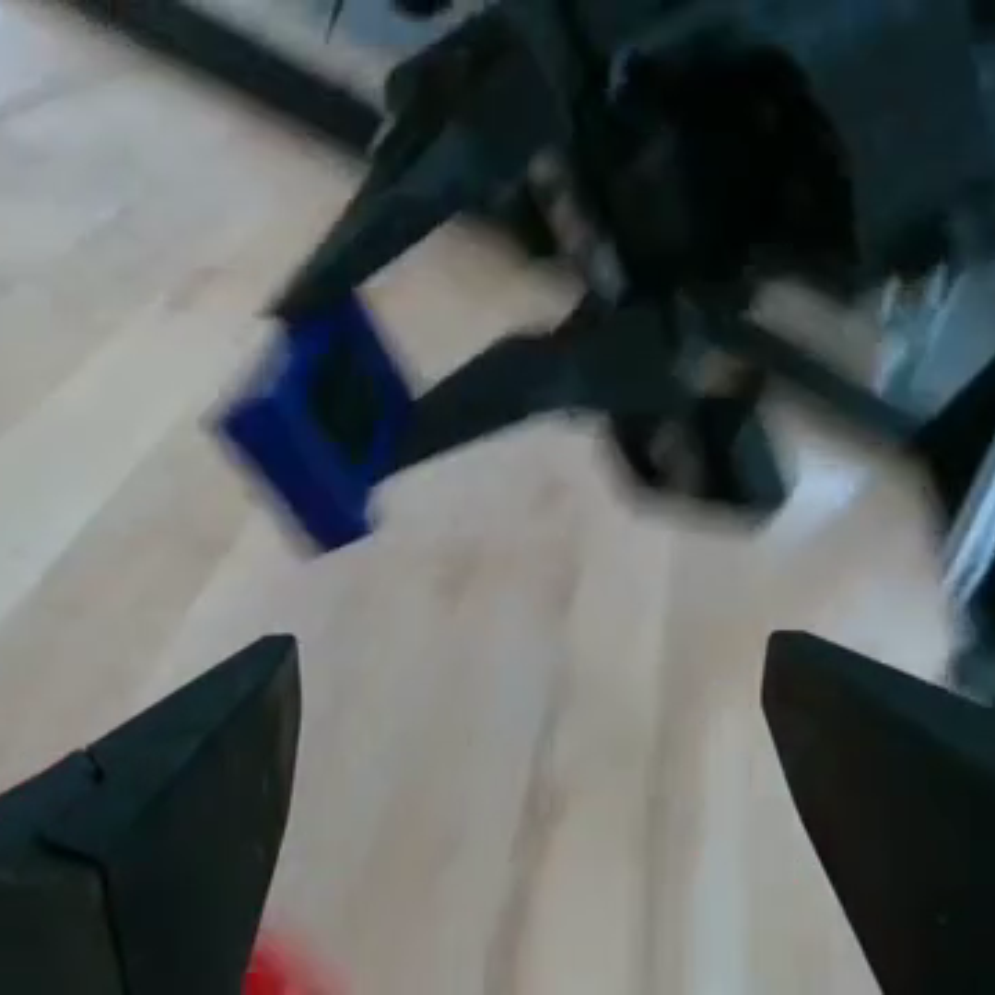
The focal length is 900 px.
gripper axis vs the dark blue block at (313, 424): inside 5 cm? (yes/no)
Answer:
yes
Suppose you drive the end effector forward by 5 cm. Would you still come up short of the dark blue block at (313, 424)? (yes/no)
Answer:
yes
